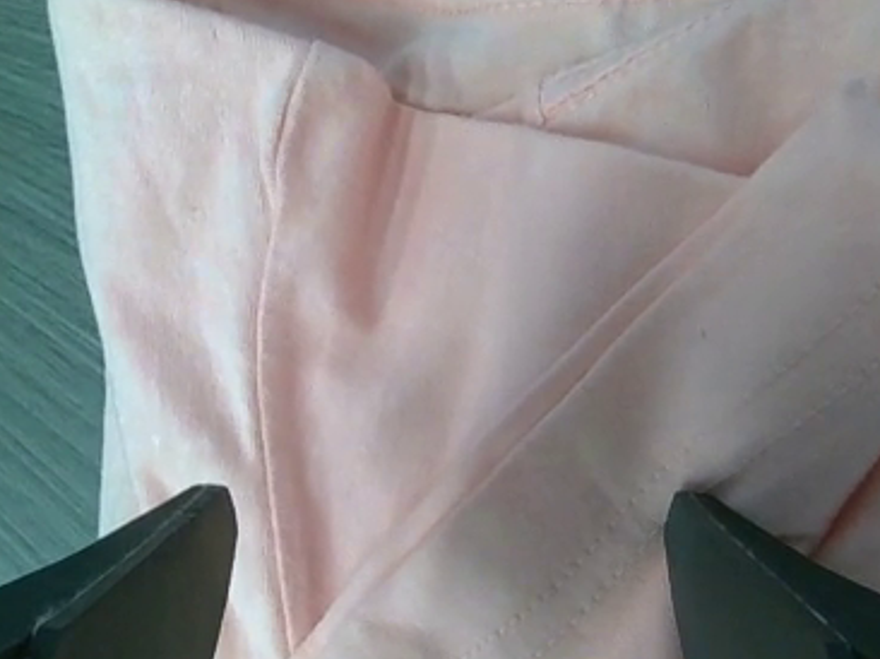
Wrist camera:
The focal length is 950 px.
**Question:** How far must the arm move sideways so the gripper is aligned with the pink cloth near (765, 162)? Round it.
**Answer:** It comes to 5 cm right.

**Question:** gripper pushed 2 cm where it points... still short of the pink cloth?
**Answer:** Yes.

